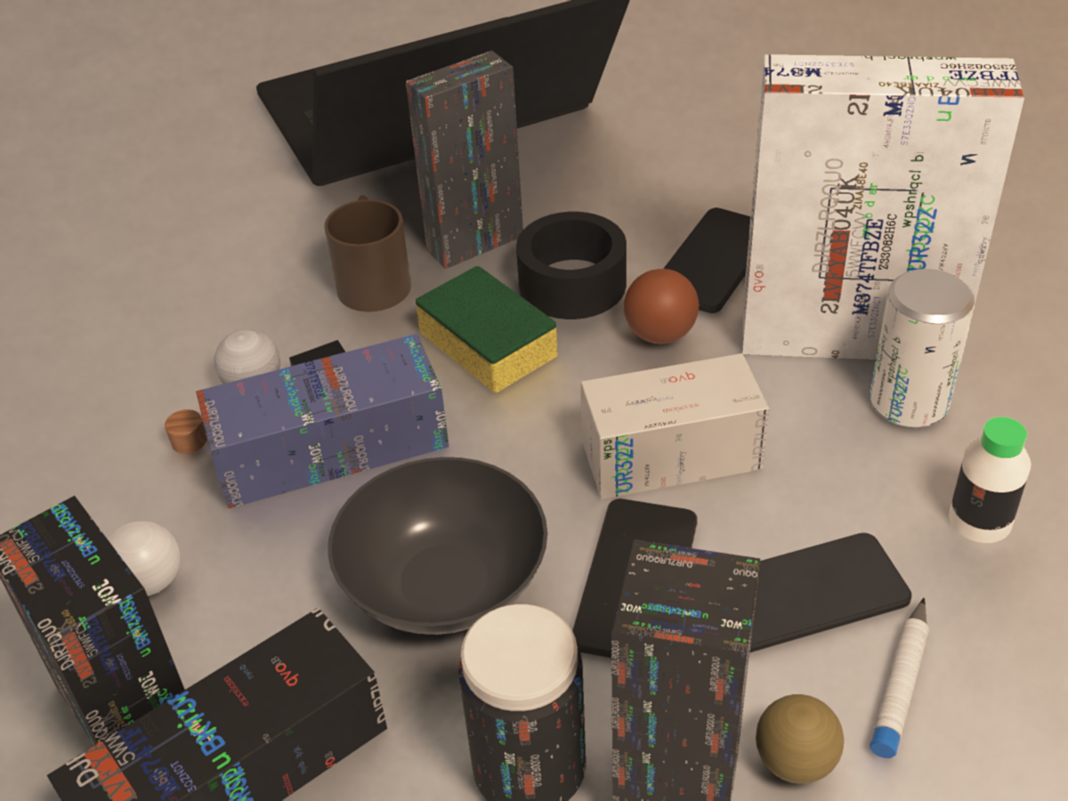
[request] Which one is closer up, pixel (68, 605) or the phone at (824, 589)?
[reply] pixel (68, 605)
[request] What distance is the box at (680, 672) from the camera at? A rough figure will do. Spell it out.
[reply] seventy-three centimetres
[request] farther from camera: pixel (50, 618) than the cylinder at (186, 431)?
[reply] no
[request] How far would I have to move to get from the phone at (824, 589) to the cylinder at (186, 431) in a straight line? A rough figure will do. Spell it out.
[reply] fifty-three centimetres
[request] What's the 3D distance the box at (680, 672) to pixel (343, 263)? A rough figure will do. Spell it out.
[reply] sixty-one centimetres
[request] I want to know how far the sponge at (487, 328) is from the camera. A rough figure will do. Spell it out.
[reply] one hundred sixteen centimetres
